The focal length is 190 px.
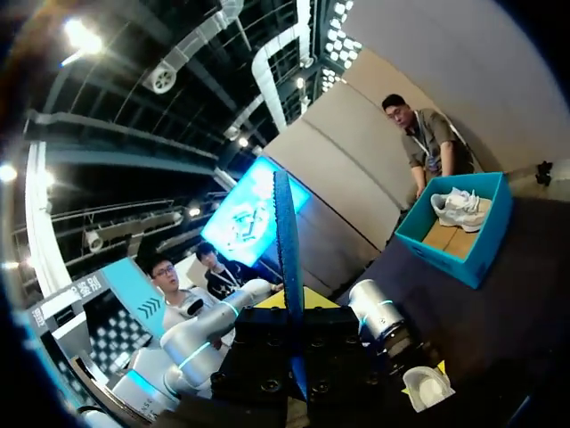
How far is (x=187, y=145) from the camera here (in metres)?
4.75

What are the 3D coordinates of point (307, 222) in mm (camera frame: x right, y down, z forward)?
(105, 33, 1962)

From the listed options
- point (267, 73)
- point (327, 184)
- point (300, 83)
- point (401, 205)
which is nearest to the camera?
point (327, 184)

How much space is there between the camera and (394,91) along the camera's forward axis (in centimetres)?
153.1

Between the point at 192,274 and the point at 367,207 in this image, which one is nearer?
the point at 367,207

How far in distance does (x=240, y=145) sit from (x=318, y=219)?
17.089ft

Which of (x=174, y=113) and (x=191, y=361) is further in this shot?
(x=174, y=113)

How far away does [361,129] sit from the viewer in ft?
6.47

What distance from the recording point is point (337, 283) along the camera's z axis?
7.190 ft

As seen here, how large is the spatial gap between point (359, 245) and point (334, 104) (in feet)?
5.57

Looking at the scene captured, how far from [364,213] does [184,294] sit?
6.112 feet

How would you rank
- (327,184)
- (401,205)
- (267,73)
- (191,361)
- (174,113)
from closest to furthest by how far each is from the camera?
(191,361), (327,184), (401,205), (174,113), (267,73)

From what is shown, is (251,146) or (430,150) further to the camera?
(251,146)

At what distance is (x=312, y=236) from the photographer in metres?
2.01

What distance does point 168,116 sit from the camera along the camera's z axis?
11.271 ft

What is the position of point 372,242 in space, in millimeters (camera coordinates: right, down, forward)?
(855, 259, 2010)

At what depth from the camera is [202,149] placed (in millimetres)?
5383

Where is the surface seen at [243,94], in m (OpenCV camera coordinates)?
(-1.717, -3.946, 4.835)

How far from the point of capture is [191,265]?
7.905 feet

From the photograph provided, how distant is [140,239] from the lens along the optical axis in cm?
438.1

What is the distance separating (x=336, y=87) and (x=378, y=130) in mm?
763

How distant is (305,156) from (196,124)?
4.51 metres

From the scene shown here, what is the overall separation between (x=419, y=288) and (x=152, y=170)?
18.654 feet
